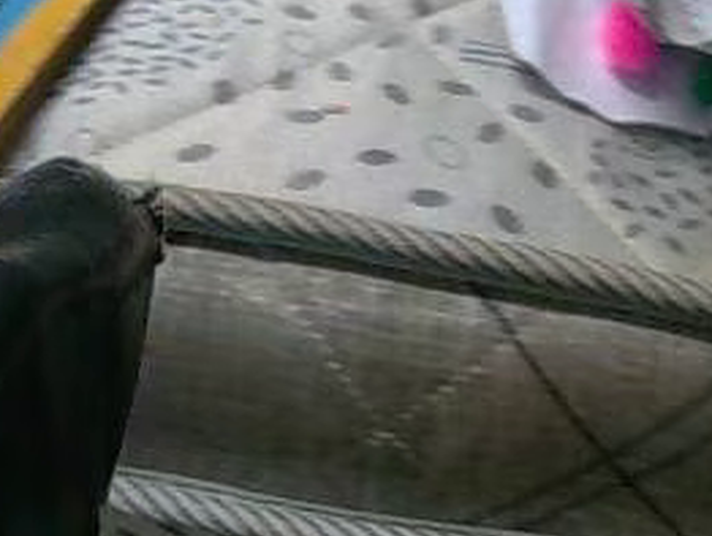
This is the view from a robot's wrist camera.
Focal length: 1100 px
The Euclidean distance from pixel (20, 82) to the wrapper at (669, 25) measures 15.4 centimeters.
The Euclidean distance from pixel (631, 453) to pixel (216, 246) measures 10.3 centimeters.
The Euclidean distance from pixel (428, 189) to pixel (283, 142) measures 3.7 centimeters.
